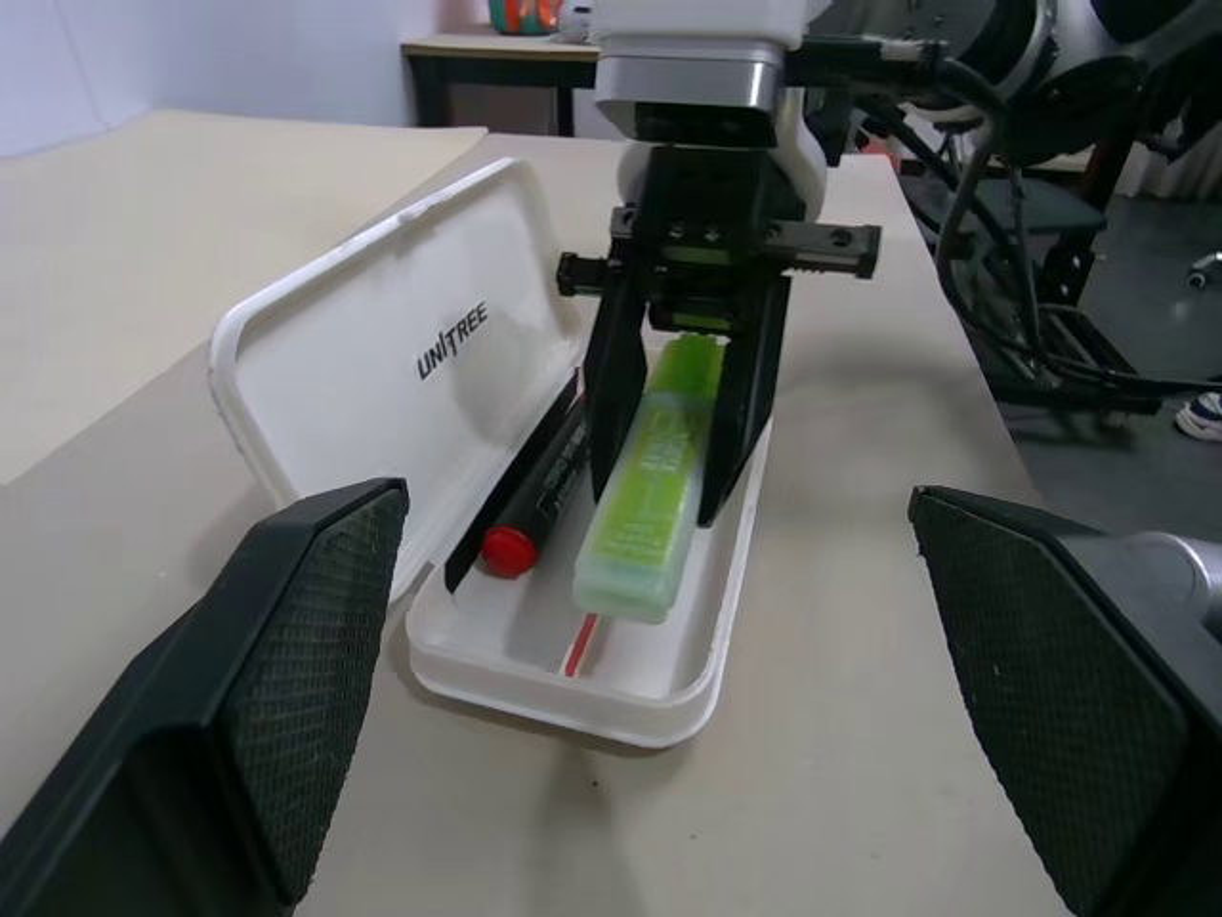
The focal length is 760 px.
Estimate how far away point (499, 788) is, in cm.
17.8
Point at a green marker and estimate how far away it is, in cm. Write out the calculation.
Location: (638, 539)
Edge pixels: (618, 466), (699, 488)
Size in the image = √((699 - 618)² + (488 - 466)²) = 84 px
Real size ≈ 2.3 cm
Depth = focal length · real size / size in the image = 760 · 2.3 / 84 = 20.8 cm
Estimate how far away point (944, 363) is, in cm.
36.3
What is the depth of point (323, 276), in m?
0.18
